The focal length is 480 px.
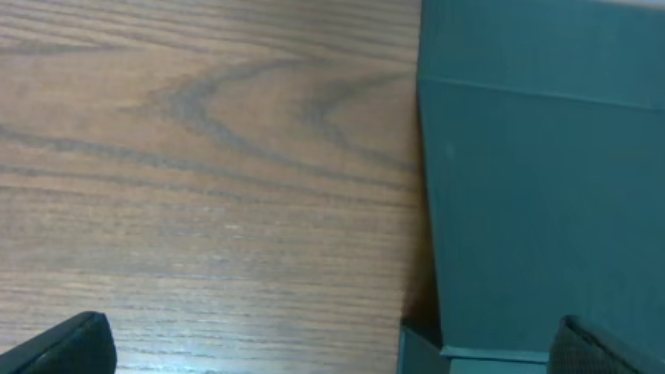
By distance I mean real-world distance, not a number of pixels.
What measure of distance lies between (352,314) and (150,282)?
130 millimetres

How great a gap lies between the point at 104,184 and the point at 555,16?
33.5cm

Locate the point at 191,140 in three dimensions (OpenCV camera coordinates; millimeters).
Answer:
(-92, -31, 308)

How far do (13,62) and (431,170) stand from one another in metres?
0.28

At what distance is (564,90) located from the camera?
1.111ft

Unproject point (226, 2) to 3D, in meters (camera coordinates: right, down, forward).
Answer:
(-0.073, -0.126, 0.319)

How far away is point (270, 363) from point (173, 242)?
9.7cm

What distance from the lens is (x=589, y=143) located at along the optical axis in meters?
0.32

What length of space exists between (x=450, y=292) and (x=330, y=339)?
97mm

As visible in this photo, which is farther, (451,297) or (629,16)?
(629,16)

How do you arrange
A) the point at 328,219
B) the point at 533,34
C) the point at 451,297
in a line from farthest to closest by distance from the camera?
the point at 533,34
the point at 328,219
the point at 451,297

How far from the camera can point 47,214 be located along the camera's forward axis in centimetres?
29.4

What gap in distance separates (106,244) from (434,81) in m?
0.24

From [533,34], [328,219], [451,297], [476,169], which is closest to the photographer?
[451,297]

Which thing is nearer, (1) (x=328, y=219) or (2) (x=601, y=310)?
(2) (x=601, y=310)

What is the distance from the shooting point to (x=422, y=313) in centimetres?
31.7

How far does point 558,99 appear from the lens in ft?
1.10

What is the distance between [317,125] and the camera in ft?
1.05

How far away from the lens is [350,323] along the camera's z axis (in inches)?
12.23

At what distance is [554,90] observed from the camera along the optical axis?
33.8 cm

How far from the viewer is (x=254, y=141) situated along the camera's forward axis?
31.3cm

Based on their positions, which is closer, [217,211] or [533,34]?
[217,211]

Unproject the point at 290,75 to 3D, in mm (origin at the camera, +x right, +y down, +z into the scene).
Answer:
(-29, -75, 320)
